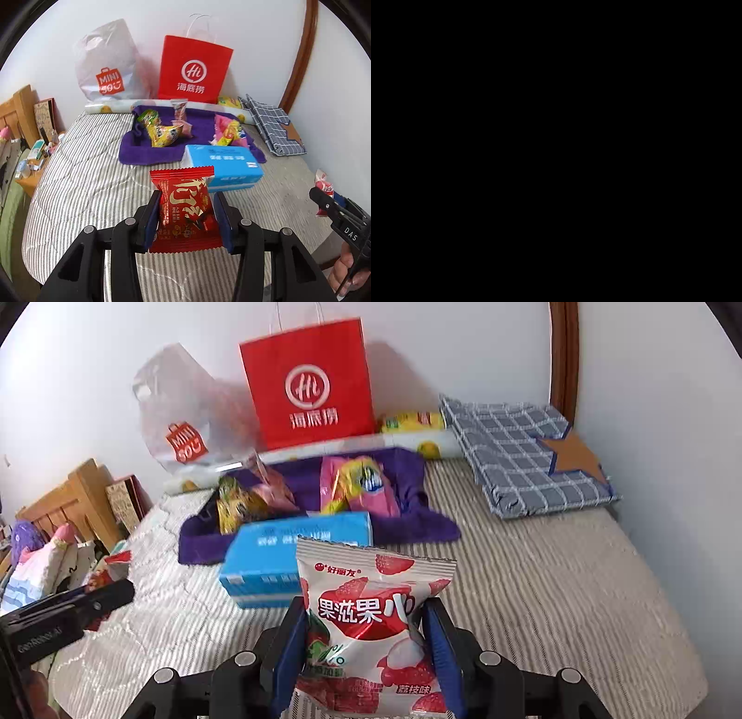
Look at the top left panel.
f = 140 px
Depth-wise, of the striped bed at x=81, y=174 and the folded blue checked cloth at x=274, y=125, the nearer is the striped bed.
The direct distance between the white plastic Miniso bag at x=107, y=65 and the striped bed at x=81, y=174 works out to 325 mm.
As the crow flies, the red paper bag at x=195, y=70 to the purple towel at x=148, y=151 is 334 mm.
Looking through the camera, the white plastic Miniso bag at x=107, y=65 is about 314 mm away.
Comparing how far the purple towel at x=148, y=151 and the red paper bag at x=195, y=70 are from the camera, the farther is the red paper bag.
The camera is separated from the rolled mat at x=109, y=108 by 398 mm.
